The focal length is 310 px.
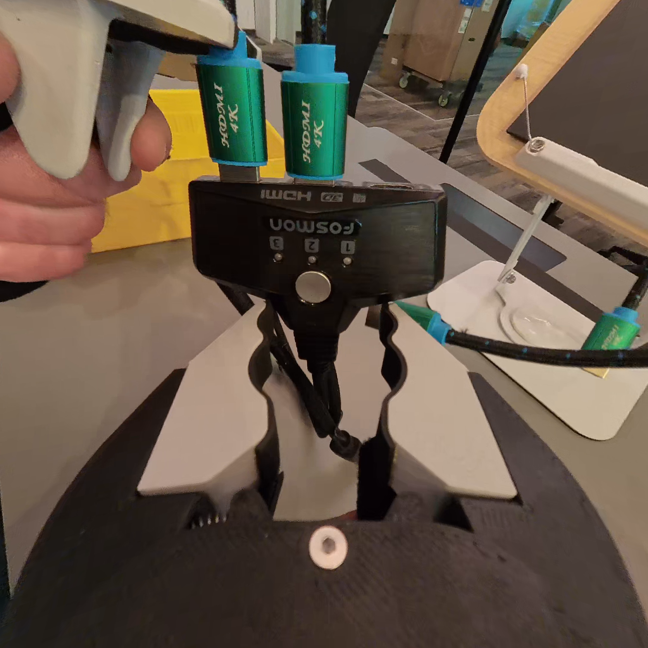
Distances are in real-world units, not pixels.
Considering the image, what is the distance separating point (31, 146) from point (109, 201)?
0.890 ft

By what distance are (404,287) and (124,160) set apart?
0.116m

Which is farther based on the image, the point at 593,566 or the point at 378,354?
the point at 378,354

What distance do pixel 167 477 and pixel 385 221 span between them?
0.306 ft

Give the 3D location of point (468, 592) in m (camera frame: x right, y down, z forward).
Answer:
(0.021, 0.039, 0.044)

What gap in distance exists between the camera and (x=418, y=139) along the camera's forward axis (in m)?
2.636

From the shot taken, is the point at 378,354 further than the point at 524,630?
Yes

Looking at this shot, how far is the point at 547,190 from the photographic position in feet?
0.874

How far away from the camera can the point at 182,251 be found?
394mm

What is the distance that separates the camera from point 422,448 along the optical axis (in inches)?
2.70

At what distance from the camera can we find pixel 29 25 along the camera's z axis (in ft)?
0.271

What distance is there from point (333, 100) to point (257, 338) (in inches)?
3.06

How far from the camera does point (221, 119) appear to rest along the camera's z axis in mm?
101

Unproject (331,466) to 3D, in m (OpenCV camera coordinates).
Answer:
(0.007, 0.115, 0.248)

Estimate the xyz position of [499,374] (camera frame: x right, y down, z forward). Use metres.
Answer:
(0.185, 0.054, 0.324)

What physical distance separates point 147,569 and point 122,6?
119 millimetres

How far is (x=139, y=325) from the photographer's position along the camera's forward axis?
31.5cm

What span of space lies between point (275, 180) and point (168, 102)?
466 millimetres

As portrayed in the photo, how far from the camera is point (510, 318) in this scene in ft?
1.204

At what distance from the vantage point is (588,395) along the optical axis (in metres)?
0.315
